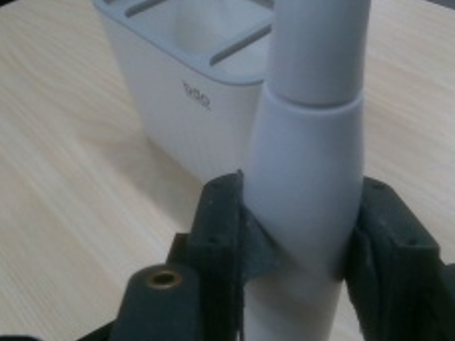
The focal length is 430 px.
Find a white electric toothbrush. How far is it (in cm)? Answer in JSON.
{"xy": [304, 158], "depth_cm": 8.0}
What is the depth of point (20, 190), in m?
0.314
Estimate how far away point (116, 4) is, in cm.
27.1
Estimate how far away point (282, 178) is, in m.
0.083
